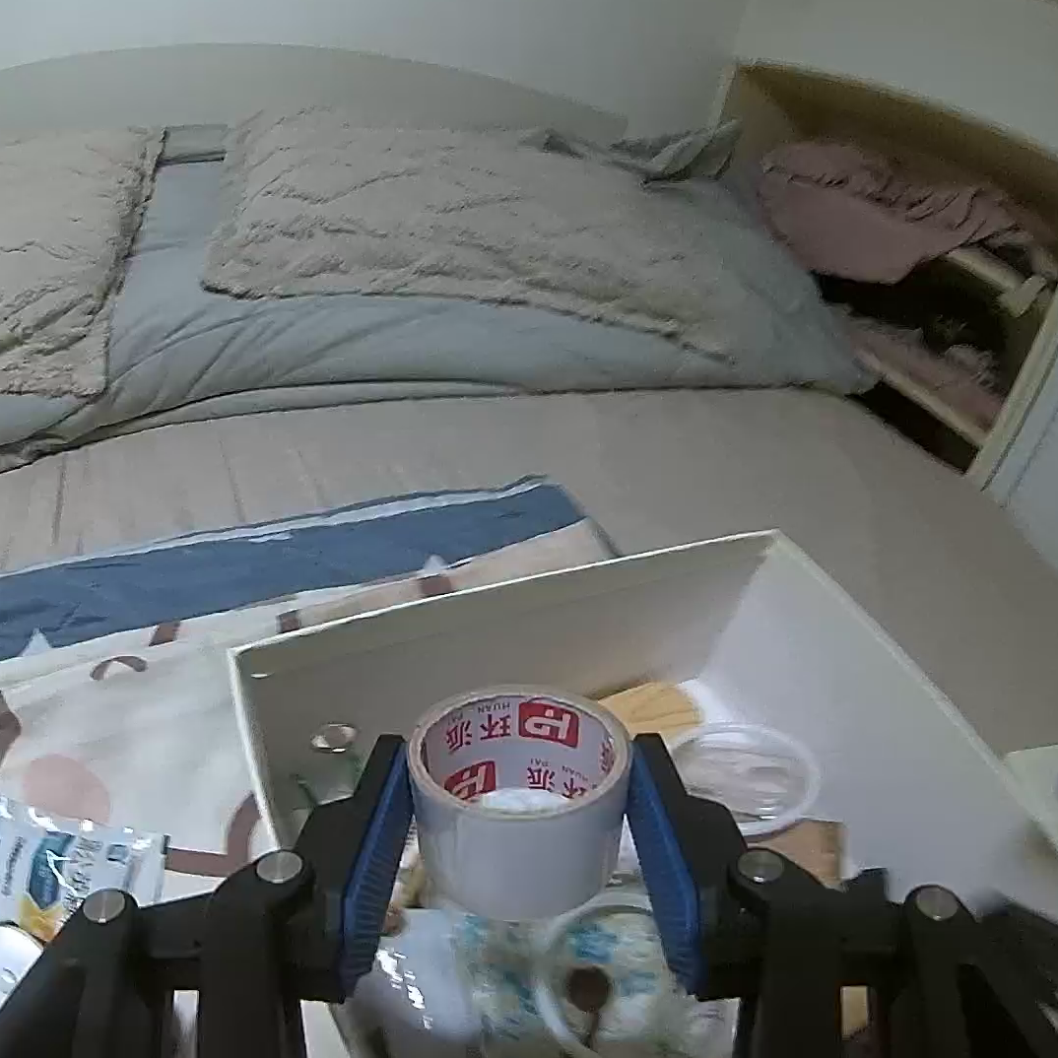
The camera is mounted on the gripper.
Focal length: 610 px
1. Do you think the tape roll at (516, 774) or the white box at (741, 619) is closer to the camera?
The tape roll.
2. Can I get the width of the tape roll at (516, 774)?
3.8 centimetres.
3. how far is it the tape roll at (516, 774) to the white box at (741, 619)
23.1 centimetres.
